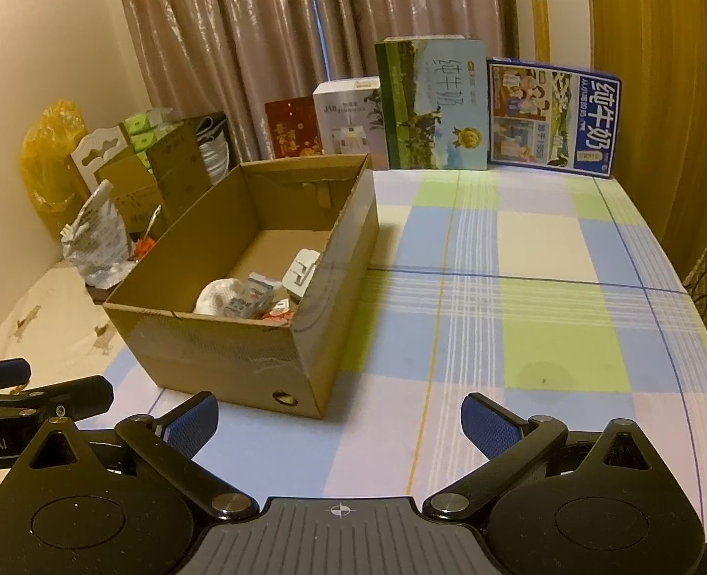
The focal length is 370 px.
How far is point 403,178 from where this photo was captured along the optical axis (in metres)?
0.718

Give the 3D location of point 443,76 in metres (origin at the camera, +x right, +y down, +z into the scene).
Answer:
(0.167, -0.389, 0.595)

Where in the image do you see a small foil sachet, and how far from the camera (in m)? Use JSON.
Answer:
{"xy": [252, 300], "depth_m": 0.406}

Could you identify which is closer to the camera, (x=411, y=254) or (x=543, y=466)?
(x=543, y=466)

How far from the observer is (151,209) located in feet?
3.866

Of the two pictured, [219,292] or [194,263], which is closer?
[219,292]

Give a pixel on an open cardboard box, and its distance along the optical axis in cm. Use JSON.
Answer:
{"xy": [237, 354], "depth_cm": 29.6}

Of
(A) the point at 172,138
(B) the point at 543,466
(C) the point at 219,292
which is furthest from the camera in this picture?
(A) the point at 172,138

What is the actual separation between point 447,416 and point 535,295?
208mm

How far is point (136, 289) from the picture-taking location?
0.358 m

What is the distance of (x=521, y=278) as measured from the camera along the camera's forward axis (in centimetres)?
45.9

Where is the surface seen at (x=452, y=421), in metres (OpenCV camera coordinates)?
(0.093, 0.123, 0.322)

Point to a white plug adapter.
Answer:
[300, 275]

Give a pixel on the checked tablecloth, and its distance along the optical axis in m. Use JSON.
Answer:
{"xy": [514, 320], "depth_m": 0.407}

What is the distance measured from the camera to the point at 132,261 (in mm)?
1077

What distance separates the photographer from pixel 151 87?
1.603 metres

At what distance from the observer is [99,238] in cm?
104.0

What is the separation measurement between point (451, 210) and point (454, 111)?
0.693 ft

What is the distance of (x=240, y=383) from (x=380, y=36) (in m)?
1.530

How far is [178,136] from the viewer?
4.155 feet

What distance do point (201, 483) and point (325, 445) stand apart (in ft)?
0.922
